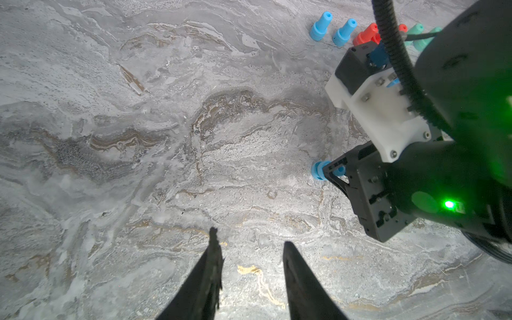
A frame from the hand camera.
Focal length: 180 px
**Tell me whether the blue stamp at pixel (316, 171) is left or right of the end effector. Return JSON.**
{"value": "right"}

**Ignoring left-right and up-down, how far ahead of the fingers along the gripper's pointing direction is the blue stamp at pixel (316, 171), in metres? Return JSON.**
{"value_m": 0.160}

